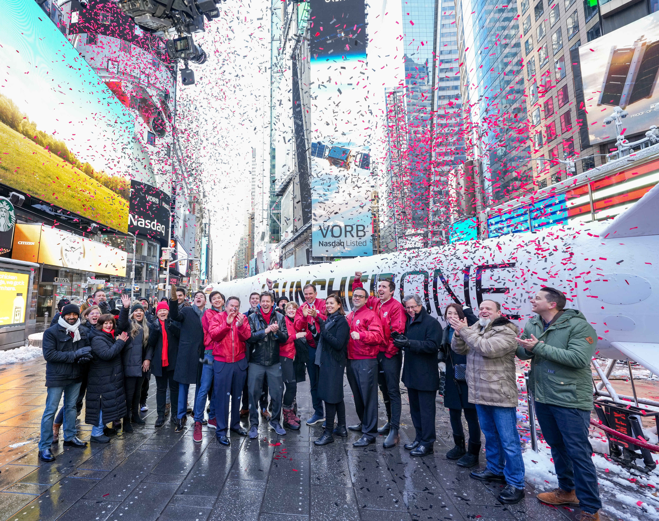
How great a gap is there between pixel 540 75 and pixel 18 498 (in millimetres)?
45164

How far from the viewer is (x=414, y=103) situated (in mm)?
67438

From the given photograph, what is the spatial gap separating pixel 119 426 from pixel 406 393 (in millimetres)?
5744

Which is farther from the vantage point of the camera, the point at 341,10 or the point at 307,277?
the point at 341,10

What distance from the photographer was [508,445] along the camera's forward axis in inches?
142

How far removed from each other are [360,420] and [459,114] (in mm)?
39935

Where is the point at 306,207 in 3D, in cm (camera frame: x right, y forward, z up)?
(-321, 4706, 747)

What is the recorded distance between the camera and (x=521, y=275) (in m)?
5.94

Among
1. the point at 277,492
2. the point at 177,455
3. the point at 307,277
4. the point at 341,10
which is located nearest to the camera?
the point at 277,492

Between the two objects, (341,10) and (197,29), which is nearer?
(197,29)

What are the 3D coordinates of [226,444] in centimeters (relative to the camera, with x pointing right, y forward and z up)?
(-147, 475, -263)

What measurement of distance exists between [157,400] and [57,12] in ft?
103

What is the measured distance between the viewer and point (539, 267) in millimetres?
5668

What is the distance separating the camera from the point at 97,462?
13.8 ft

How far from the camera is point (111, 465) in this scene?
4.12 metres

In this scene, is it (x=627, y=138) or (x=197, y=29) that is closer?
(x=197, y=29)

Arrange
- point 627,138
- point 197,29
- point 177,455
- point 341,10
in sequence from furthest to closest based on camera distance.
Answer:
1. point 341,10
2. point 627,138
3. point 197,29
4. point 177,455

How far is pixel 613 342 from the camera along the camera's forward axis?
471cm

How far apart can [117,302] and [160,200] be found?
67.3 feet

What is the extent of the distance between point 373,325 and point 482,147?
38.5 metres

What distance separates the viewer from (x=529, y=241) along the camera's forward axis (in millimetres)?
6078

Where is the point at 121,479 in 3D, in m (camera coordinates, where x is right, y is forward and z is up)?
(-2.35, 3.76, -2.48)

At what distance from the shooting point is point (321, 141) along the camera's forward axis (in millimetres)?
31609
